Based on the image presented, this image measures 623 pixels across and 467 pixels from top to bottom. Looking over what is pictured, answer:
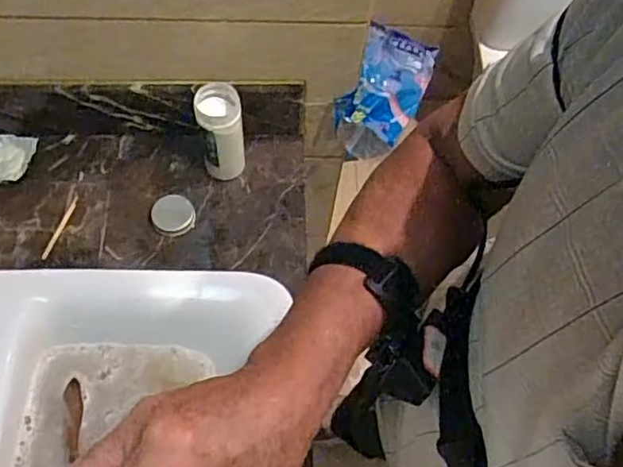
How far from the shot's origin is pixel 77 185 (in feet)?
2.844

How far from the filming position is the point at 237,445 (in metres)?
0.301

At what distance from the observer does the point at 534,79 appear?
13.28 inches

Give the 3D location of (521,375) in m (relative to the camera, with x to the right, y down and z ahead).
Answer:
(0.109, 0.074, 0.321)

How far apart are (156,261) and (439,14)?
1104 mm

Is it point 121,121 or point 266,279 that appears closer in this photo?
point 266,279

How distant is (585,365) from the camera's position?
0.279 meters

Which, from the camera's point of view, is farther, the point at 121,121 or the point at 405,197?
the point at 121,121

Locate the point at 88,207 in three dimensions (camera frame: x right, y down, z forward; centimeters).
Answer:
(-31.2, -3.6, 85.3)

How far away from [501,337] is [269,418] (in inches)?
5.17

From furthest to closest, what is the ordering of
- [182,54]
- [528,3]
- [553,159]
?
[528,3] > [182,54] > [553,159]

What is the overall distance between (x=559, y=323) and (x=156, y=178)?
692 mm

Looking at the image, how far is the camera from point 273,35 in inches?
29.95

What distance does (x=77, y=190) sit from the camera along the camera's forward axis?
86.4cm

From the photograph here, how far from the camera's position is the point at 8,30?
2.425ft

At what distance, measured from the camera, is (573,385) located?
0.287 meters

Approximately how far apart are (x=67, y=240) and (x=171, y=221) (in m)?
0.140

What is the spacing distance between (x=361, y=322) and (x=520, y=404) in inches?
3.92

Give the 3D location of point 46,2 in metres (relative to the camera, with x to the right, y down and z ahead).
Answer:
(-0.307, -0.267, 0.704)

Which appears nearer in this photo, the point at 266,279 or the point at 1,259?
the point at 266,279

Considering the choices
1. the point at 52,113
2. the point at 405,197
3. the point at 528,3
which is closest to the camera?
the point at 405,197

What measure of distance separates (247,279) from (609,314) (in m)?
0.484

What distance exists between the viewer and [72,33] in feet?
2.447
